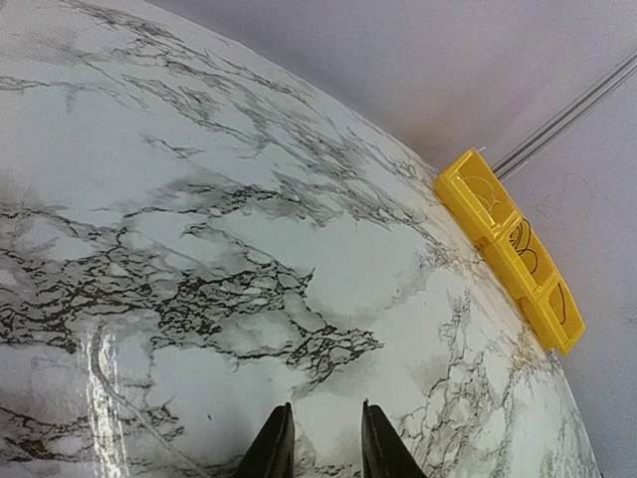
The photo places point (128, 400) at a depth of 8.3 centimeters.
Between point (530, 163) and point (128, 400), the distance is 83.0 centimeters.
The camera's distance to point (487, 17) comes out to 37.3 centimeters.
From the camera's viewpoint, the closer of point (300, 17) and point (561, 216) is point (300, 17).
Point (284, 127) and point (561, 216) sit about 64.9 centimeters from each other.
